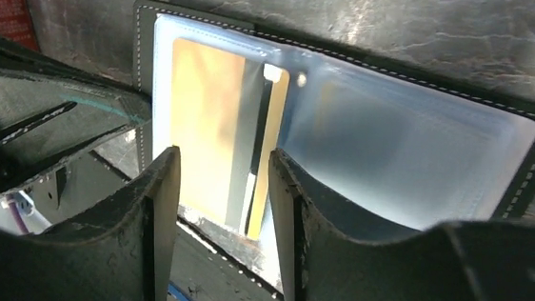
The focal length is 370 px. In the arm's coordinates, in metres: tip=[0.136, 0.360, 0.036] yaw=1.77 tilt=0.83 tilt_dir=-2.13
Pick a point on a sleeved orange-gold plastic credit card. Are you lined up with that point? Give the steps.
Sleeved orange-gold plastic credit card: pixel (207, 115)
Spot straight below the gripper: (241, 145)
Gap right in the picture: about -0.017 m
Gap up in the picture: about 0.011 m
Picture right, in the arm's axes = (cos(yaw), sin(yaw)) = (cos(1.77), sin(1.77)) = (-0.198, 0.980)
Picture up, in the arm's axes = (-sin(yaw), cos(yaw)) = (-0.980, -0.198)
Move = gap right * picture right + gap up * picture up = -0.017 * (-0.198, 0.980) + 0.011 * (-0.980, -0.198) = (-0.007, -0.019) m
Target = tip + move = (0.136, 0.360) + (-0.007, -0.019) = (0.129, 0.341) m
Distance to move = sqrt((-0.007)^2 + (-0.019)^2) = 0.02025 m
Lined up (within 0.02 m)? 0.02025 >= 0.02, so no
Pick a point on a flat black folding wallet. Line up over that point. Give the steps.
Flat black folding wallet: pixel (401, 134)
Spot straight below the gripper: (241, 145)
Gap right in the picture: about 0.059 m
Gap up in the picture: about 0.017 m
Picture right, in the arm's axes = (cos(yaw), sin(yaw)) = (cos(1.77), sin(1.77)) = (-0.198, 0.980)
Picture up, in the arm's axes = (-sin(yaw), cos(yaw)) = (-0.980, -0.198)
Move = gap right * picture right + gap up * picture up = 0.059 * (-0.198, 0.980) + 0.017 * (-0.980, -0.198) = (-0.028, 0.054) m
Target = tip + move = (0.136, 0.360) + (-0.028, 0.054) = (0.108, 0.414) m
Distance to move = sqrt((-0.028)^2 + 0.054^2) = 0.061 m
Lined up before the move (within 0.02 m)? 0.061 >= 0.02, so no
